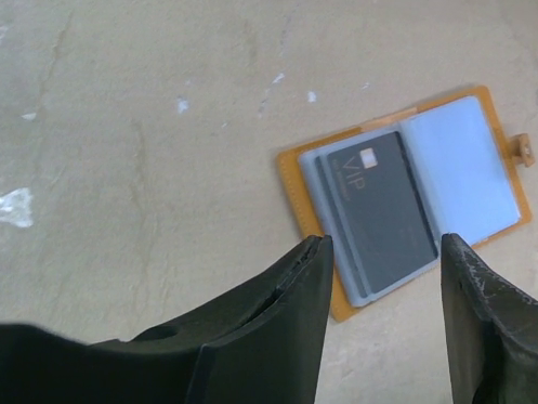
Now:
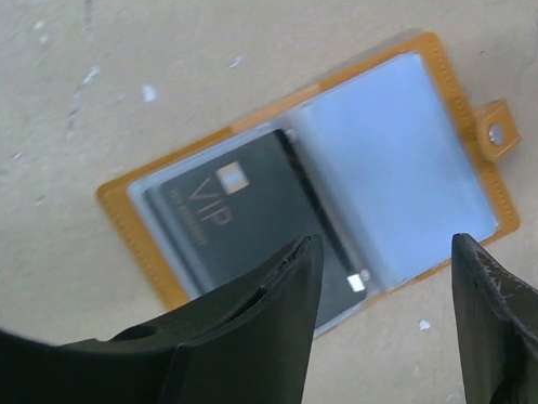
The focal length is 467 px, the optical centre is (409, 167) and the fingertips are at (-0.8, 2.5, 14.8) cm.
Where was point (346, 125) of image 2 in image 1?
[435, 135]
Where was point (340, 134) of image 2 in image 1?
[431, 141]
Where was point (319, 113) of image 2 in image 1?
[419, 125]
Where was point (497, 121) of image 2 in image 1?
[527, 144]
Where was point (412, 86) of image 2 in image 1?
[473, 117]
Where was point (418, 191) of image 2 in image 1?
[474, 186]
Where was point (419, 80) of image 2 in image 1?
[477, 114]
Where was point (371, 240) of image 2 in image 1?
[444, 216]
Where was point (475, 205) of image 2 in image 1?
[507, 200]
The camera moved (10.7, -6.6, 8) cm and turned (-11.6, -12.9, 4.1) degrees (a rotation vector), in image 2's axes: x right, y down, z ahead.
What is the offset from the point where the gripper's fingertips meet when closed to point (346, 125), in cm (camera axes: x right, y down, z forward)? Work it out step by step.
Same point in image 1: (435, 135)
Lens distortion: small
With the camera's turn undone = (435, 135) rotated by (11.6, 12.9, -4.1) degrees = (541, 28)
Disparity in x = 541 - 346 = 195 px
Pixels from centre = 541 - 409 = 132 px
Depth = (focal length * move right - pixels from centre * move ahead) / disparity = (467 * 10.7 - 132 * 8) / 195 = (4996.9 - 1056) / 195 = 3940.9 / 195 = 20.2 cm
Right of the camera = (x - centre x) * depth / focal length = (346 - 409) * 20.2 / 467 = -2.7 cm
Down from the camera = (y - centre y) * depth / focal length = (125 - 167) * 20.2 / 467 = -1.8 cm
Offset = (right, down, depth) - fingertips = (-2.7, -1.8, 20.2) - (-0.8, 2.5, 14.8) = (-1.9, -4.3, 5.4) cm
If I closed now, would that point be between the fingertips? no
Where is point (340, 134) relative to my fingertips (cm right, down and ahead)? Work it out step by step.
Same point in image 1: (431, 141)
Lens distortion: small
With the camera's turn undone = (431, 141) rotated by (11.6, 12.9, -4.1) degrees = (537, 35)
Disparity in x = 537 - 340 = 197 px
Pixels from centre = 537 - 409 = 128 px
Depth = (focal length * move right - pixels from centre * move ahead) / disparity = (467 * 10.7 - 128 * 8) / 197 = (4996.9 - 1024) / 197 = 3972.9 / 197 = 20.2 cm
Right of the camera = (x - centre x) * depth / focal length = (340 - 409) * 20.2 / 467 = -3.0 cm
Down from the camera = (y - centre y) * depth / focal length = (134 - 167) * 20.2 / 467 = -1.4 cm
Offset = (right, down, depth) - fingertips = (-3.0, -1.4, 20.2) - (-0.8, 2.5, 14.8) = (-2.2, -3.9, 5.4) cm
If I closed now, would that point be between the fingertips? no
